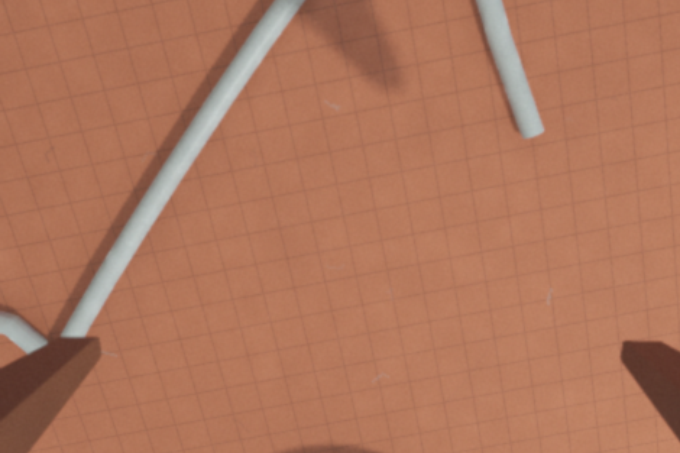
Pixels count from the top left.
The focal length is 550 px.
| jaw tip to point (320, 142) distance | 8.1 cm. |
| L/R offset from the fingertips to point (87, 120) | Left by 8.5 cm. |
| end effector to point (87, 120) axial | 7.4 cm. |
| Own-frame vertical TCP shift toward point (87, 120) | Up. |
